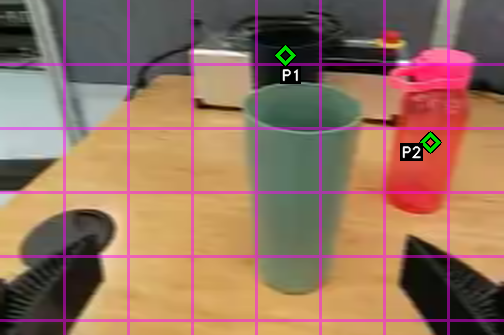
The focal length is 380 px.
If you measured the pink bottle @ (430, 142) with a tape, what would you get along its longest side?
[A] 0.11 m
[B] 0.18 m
[B]
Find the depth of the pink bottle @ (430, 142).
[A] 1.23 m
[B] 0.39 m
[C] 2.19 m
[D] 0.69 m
[B]
